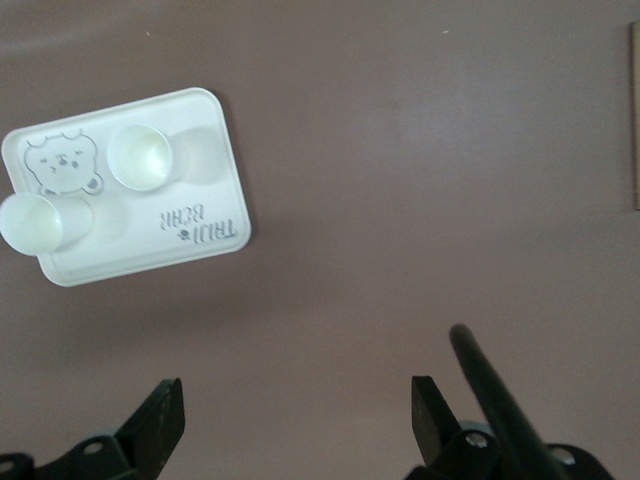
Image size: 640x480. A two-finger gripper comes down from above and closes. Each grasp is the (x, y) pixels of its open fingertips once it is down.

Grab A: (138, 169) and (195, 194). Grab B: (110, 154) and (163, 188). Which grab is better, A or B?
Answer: B

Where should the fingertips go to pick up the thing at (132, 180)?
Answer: [[112, 131], [148, 162]]

